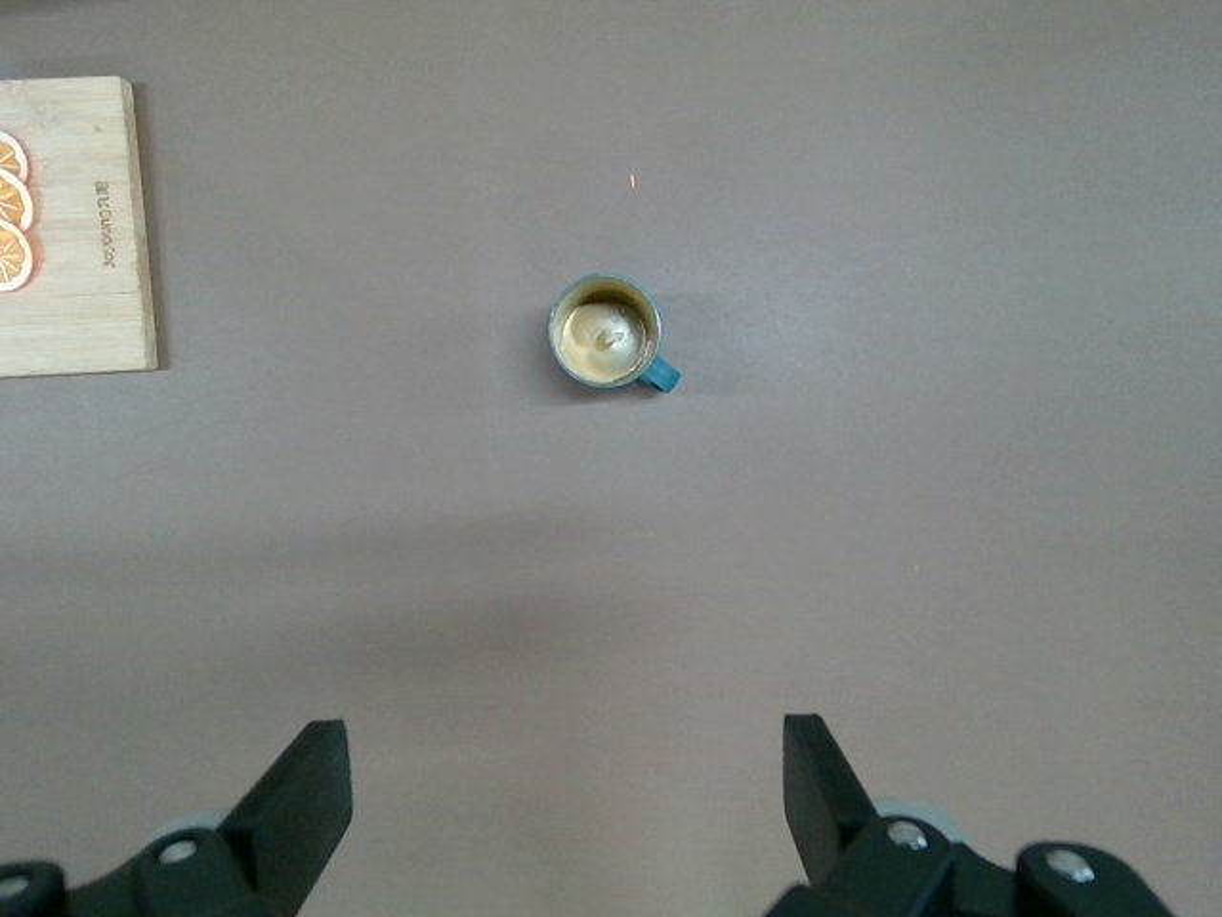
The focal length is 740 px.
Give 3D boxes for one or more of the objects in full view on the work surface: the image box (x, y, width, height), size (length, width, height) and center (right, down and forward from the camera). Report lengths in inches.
1. blue mug: [548, 273, 132, 119]; [4.0, 3.5, 1.9]; [-0.1, -3.8, 23.8] in

